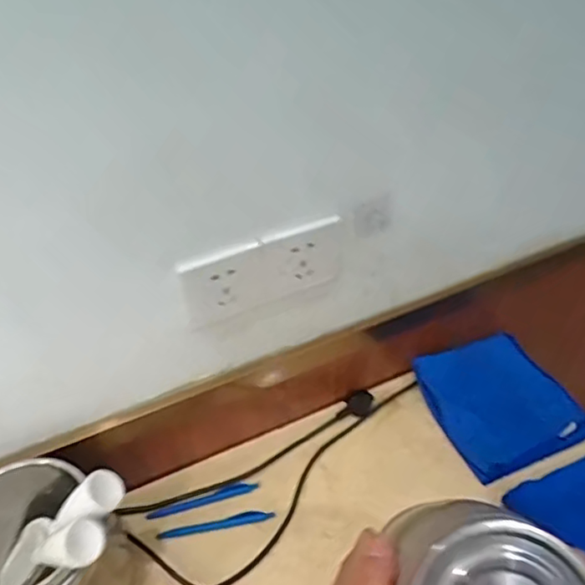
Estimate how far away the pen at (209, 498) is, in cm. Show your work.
Edges: (146, 516), (258, 483)
True size parallel to the image plane ≈ 14.0 cm
Size in pixels = √((258 − 146)² + (516 − 483)²) = 117 px
Focal length ≈ 600 px
Distance from the camera = focal length × true size / size in pixels = 600 × 14.0 / 117 = 71.8 cm
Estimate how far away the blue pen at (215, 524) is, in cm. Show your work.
Edges: (156, 537), (274, 513)
True size parallel to the image plane ≈ 14.2 cm
Size in pixels = √((274 − 156)² + (537 − 513)²) = 120 px
Distance from the camera = focal length × true size / size in pixels = 600 × 14.2 / 120 = 71.0 cm
